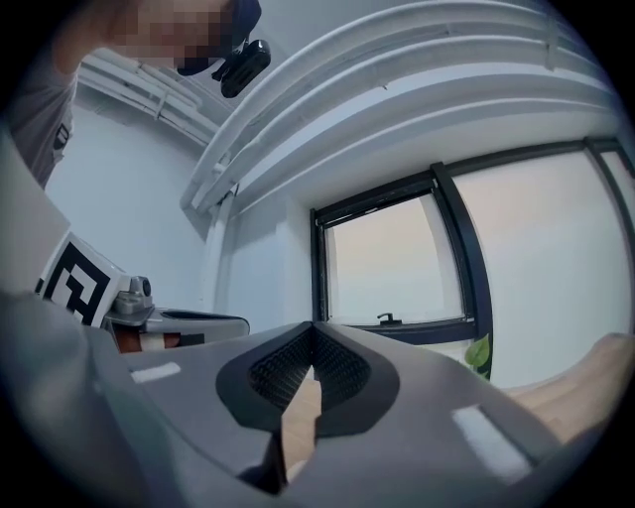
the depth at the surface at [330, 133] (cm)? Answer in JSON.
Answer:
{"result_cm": 74.5}
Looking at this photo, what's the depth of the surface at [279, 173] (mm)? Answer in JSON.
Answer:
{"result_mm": 1022}
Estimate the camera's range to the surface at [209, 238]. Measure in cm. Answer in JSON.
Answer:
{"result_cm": 110.8}
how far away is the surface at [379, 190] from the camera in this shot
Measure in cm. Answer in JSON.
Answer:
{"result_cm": 87.3}
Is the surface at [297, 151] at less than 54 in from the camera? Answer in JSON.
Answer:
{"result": true}
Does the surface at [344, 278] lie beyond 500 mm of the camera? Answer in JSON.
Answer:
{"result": true}
